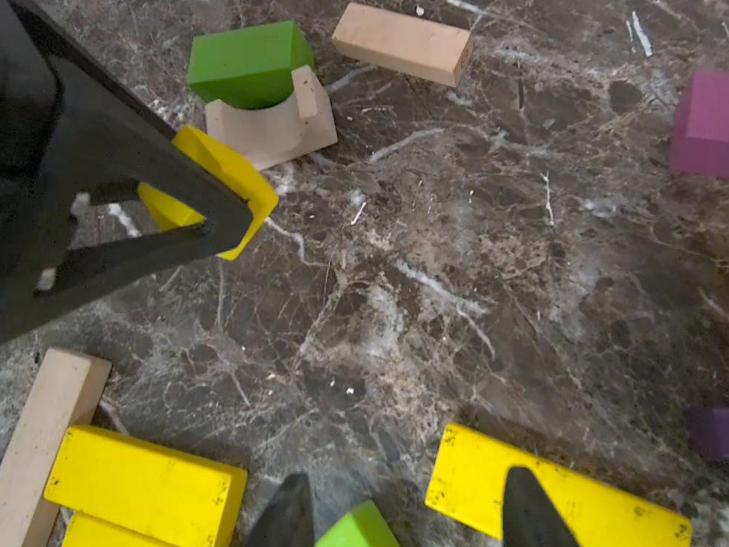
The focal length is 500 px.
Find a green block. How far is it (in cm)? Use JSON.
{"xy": [243, 64], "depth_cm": 26.3}
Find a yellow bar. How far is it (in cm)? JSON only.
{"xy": [170, 495], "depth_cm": 21.2}
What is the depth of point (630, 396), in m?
0.200
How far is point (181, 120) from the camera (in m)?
0.299
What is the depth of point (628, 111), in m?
0.240
